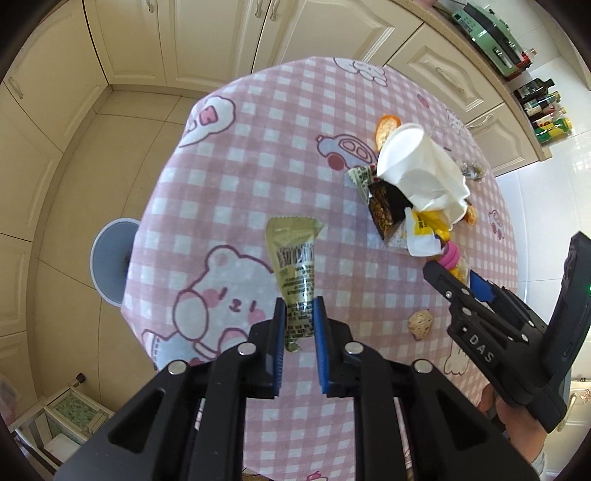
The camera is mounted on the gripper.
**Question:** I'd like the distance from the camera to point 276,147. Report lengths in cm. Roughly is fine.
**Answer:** 17

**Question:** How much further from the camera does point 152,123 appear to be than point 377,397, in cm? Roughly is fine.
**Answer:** 72

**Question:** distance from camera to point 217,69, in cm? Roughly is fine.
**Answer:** 65

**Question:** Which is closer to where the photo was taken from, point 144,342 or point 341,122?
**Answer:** point 144,342

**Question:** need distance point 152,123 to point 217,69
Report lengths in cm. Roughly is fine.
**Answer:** 39

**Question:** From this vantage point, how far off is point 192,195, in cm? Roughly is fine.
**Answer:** 14

